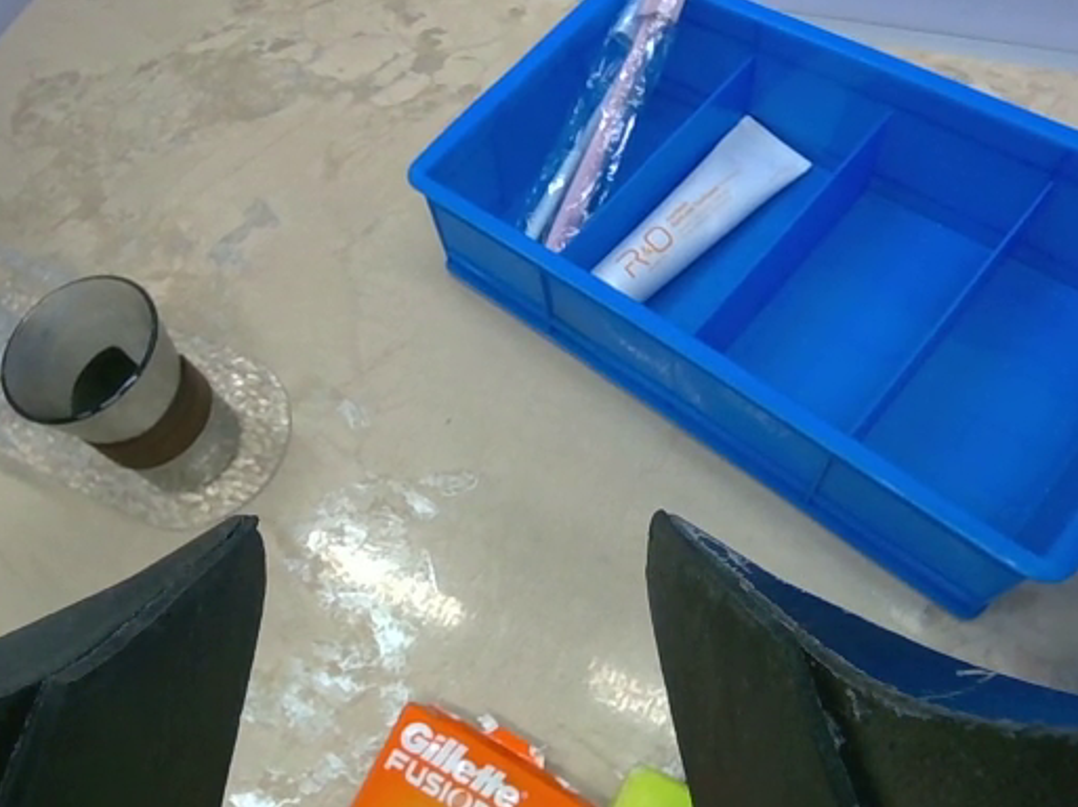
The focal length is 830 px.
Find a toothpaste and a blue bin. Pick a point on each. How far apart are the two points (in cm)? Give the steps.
Toothpaste: pixel (749, 167), depth ≈ 47.3 cm
Blue bin: pixel (828, 335), depth ≈ 43.7 cm
Gap in the image plane ≈ 10.5 cm
Depth gap = 47.3 - 43.7 = 3.6 cm
Distance = sqrt(gap in the image plane^2 + depth gap^2) = sqrt(10.5^2 + 3.6^2) = 11.1 cm
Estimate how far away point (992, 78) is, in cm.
50.0
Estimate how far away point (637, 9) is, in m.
0.462
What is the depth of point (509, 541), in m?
0.428
